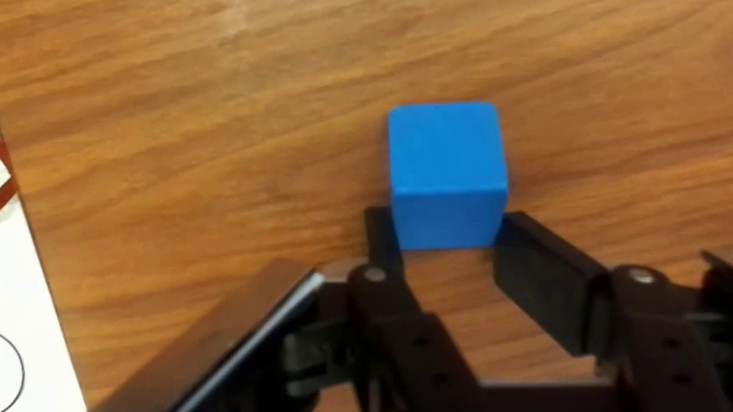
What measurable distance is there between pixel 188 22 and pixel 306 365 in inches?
3.86

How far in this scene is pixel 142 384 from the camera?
3.67 inches

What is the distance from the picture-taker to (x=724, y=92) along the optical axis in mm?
163

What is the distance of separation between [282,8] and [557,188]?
90 mm

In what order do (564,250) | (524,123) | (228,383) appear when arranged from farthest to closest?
1. (524,123)
2. (564,250)
3. (228,383)

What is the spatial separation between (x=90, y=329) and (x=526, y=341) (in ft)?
0.417

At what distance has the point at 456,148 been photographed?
14.7cm

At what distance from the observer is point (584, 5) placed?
0.159 m

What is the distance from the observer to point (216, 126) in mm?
165

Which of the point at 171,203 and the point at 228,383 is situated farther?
the point at 171,203

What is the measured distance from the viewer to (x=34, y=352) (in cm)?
94.2

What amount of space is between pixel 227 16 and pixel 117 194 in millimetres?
59

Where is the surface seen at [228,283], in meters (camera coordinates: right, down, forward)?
(-0.040, 0.022, 0.173)

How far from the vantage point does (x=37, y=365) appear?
0.946 meters

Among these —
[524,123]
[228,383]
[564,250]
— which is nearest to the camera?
[228,383]

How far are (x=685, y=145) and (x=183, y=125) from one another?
0.455 feet

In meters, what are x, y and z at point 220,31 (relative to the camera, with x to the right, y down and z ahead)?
(-0.040, -0.048, 0.160)

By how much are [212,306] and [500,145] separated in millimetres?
78

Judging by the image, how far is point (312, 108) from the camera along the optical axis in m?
0.164

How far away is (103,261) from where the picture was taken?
0.172m

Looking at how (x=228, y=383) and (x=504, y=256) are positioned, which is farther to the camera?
(x=504, y=256)

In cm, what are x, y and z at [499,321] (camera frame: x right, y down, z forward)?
(3.8, 3.3, 17.5)
